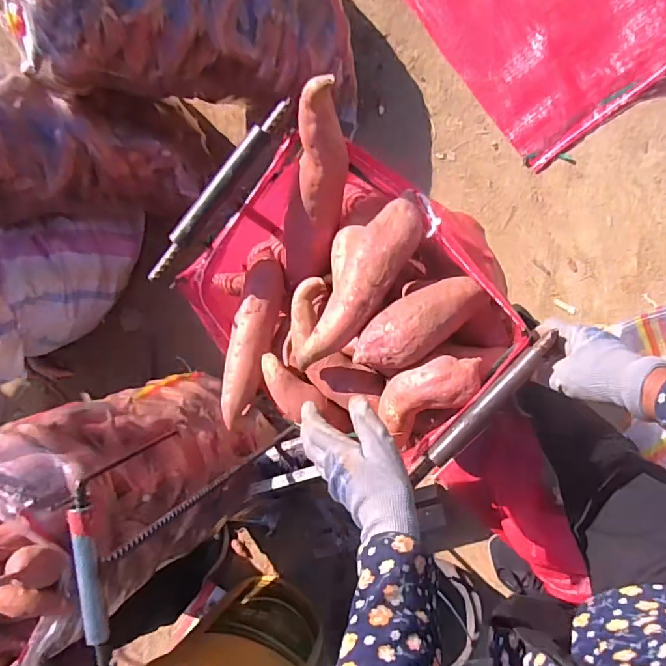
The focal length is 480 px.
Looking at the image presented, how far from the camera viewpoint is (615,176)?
1.001m

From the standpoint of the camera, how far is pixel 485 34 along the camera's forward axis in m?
1.091

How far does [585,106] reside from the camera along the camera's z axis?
1.023 m

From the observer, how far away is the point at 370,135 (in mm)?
1115

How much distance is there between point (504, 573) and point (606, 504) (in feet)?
1.826

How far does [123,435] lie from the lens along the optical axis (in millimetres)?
732

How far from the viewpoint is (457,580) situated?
38.35 inches

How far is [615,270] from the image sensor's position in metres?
0.982

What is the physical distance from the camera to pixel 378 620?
0.305 m

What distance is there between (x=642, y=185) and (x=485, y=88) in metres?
0.411

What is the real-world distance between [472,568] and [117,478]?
757mm

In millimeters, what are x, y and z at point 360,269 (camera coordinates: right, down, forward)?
(31, -57, 453)

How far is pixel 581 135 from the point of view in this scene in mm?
1015

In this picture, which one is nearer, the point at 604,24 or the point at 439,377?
the point at 439,377

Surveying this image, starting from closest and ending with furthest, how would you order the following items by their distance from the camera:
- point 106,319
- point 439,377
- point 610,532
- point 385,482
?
1. point 385,482
2. point 439,377
3. point 610,532
4. point 106,319

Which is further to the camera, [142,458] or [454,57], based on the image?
[454,57]

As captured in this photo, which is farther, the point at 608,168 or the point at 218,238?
the point at 608,168

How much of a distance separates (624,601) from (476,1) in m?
1.226

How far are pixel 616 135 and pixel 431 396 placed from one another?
3.039 ft

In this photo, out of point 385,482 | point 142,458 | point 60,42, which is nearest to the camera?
point 385,482

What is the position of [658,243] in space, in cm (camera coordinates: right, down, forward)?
(71.9, -19.3, 97.0)

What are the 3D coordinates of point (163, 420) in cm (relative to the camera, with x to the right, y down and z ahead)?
(-25.8, 14.5, 79.9)

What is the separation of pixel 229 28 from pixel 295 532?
1.020 metres
